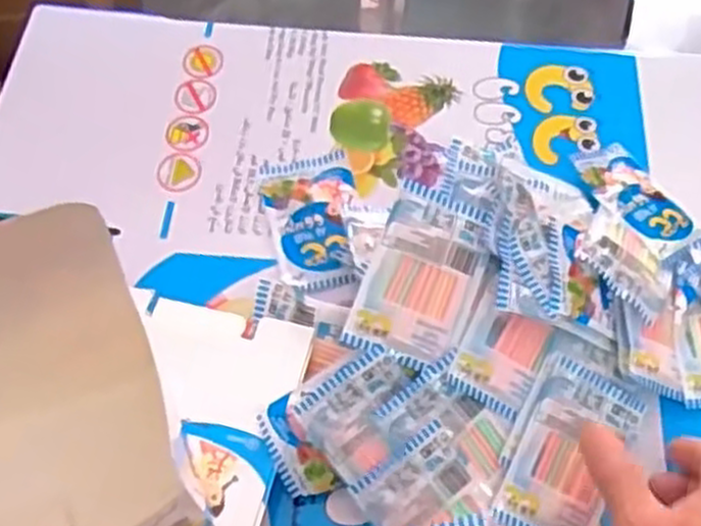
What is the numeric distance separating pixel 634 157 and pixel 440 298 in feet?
0.721

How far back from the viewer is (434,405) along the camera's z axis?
45.0 cm

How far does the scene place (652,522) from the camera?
1.176 feet

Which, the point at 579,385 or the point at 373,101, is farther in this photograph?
the point at 373,101

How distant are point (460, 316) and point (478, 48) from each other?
0.893ft

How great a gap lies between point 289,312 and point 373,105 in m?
0.199

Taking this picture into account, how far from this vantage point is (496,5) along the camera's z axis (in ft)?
5.094

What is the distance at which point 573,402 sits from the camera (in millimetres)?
458

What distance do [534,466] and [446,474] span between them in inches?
2.02

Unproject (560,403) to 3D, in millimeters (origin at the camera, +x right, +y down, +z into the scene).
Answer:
(124, 83, 455)

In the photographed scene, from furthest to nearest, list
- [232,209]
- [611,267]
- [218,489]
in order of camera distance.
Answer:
[232,209]
[611,267]
[218,489]

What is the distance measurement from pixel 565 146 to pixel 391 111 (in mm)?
133

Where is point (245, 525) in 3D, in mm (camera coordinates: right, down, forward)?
(-56, 142, 420)

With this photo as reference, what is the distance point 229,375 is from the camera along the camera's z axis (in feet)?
1.549

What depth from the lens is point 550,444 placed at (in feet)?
1.474

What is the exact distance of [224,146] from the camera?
0.583m

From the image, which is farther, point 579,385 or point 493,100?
point 493,100

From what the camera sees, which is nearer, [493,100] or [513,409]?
[513,409]

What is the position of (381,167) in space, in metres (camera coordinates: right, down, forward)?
(0.023, -0.068, 0.577)

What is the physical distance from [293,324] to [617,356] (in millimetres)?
199

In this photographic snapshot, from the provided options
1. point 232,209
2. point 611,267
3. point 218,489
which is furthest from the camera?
point 232,209

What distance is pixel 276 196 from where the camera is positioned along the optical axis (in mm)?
556

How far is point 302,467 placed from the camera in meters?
0.446
